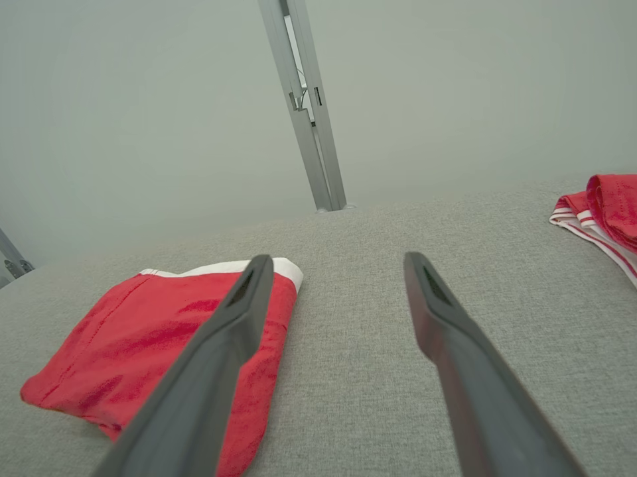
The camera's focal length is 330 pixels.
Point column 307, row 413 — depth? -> It's 20.7cm away.
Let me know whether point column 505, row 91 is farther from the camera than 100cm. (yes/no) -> no
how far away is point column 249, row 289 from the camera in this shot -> The camera is 9.1cm from point column 249, row 289.
